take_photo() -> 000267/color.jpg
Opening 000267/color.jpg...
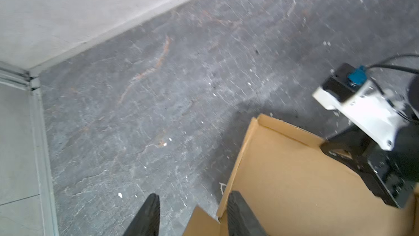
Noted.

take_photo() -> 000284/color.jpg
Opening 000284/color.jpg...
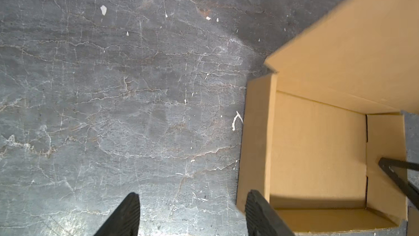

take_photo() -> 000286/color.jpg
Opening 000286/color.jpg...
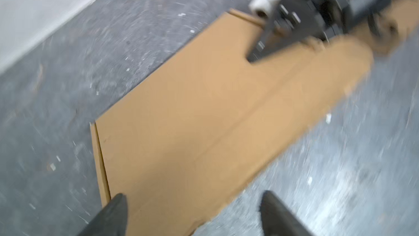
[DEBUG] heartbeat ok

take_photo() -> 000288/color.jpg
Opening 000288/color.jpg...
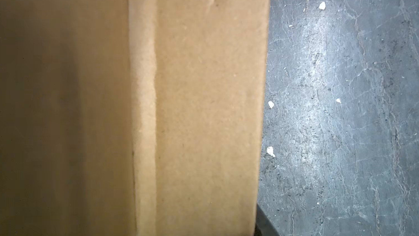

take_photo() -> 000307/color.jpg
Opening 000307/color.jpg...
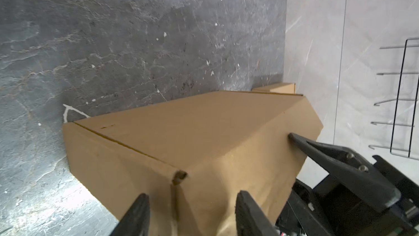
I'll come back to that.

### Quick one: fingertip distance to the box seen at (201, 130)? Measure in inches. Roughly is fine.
approximately 2 in

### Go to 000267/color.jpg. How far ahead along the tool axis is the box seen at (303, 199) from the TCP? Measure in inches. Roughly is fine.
approximately 6 in

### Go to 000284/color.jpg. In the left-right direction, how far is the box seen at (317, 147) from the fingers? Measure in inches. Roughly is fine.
right 8 in

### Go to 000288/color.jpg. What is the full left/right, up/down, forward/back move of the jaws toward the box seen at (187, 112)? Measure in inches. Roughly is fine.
left 0 in; up 2 in; back 0 in

